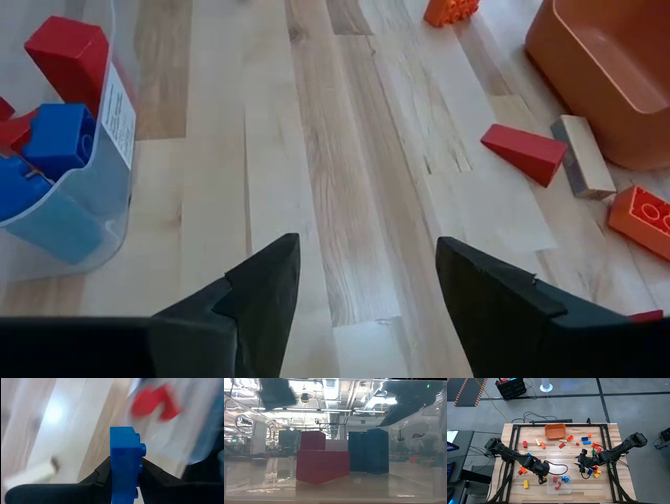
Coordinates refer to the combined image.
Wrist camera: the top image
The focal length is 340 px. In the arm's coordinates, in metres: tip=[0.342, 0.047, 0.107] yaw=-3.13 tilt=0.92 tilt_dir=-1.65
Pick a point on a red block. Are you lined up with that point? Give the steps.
Red block: pixel (523, 152)
Going straight down, the gripper lands at: (336, 320)
Error right in the image ≈ 0.147 m
Error up in the image ≈ 0.127 m
Image right, in the arm's axes = (cos(yaw), sin(yaw)) = (cos(-3.13), sin(-3.13)) = (-1.000, -0.012)
Image up, in the arm's axes = (-sin(yaw), cos(yaw)) = (0.012, -1.000)
Move = error right × image right + error up × image up = 0.147 × (-1.000, -0.012) + 0.127 × (0.012, -1.000) = (-0.145, -0.129) m
Goal = tip + move = (0.342, 0.047) + (-0.145, -0.129) = (0.197, -0.082) m
Length of the move = √((-0.145)² + (-0.129)²) = 0.194 m
Lined up (within 0.02 m)? 0.194 ≥ 0.02, so no
